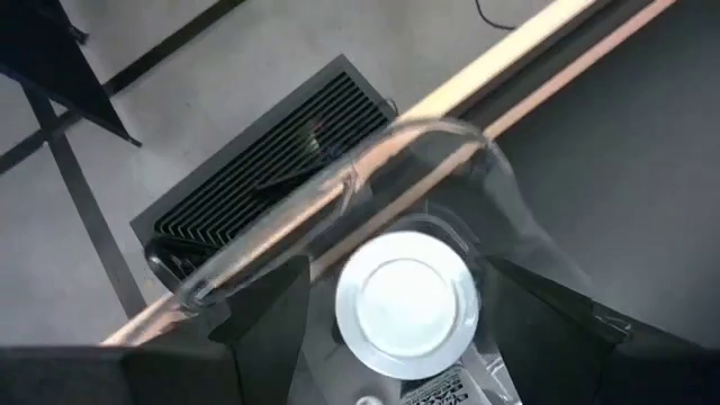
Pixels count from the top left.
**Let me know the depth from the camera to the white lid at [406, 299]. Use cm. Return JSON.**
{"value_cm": 9.0}

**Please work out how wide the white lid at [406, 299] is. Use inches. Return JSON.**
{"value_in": 1.4}

